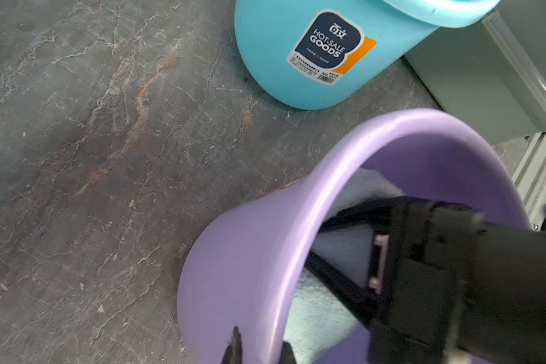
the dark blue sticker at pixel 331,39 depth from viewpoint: 23 centimetres
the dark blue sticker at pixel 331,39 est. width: 4 centimetres
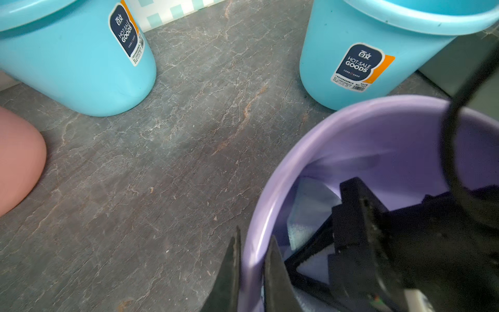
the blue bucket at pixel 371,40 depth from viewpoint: 20 centimetres
